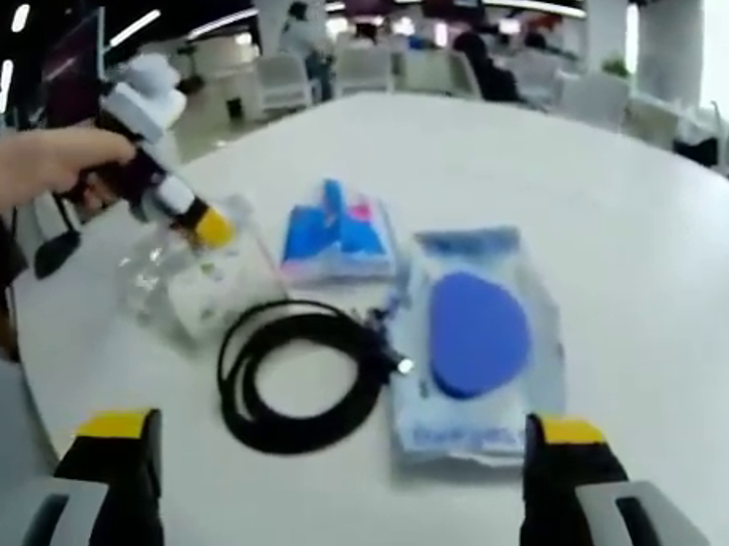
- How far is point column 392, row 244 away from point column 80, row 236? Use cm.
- 47.5 cm
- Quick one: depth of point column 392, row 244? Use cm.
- 32.8 cm
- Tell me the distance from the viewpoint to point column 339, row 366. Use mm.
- 224 mm
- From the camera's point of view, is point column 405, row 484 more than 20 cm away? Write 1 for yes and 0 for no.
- 0
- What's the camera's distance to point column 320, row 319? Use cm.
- 24.6 cm
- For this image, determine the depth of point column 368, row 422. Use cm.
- 19.0 cm
